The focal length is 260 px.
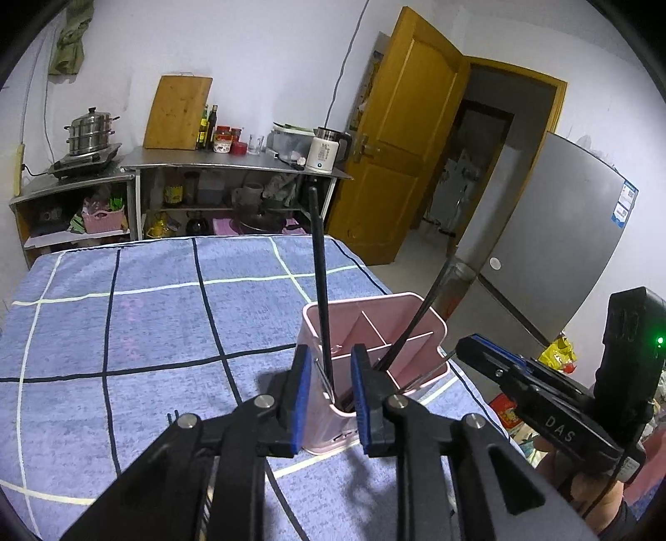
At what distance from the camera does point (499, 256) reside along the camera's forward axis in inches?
37.13

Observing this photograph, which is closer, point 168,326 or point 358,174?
point 168,326

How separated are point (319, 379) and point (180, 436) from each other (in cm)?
14.2

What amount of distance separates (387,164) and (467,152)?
2471 mm

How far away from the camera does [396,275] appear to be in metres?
2.11

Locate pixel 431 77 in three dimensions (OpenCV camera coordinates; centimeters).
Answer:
(67.5, -137.2, 116.4)

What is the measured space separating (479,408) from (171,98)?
1700 mm

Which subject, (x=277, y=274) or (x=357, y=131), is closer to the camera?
(x=277, y=274)

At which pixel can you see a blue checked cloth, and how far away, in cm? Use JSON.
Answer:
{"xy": [145, 316], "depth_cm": 29.7}

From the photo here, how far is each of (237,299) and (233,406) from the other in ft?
0.59

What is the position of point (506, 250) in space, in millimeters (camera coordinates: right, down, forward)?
(768, -153, 910)

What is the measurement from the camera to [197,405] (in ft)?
0.77

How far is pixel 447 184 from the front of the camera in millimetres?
3242

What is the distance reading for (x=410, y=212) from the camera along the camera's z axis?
1956mm

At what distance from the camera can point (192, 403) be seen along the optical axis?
0.23 m

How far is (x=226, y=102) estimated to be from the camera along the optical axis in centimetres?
108.8

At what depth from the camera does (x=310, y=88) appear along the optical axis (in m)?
1.25

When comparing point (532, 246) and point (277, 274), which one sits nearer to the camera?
point (277, 274)
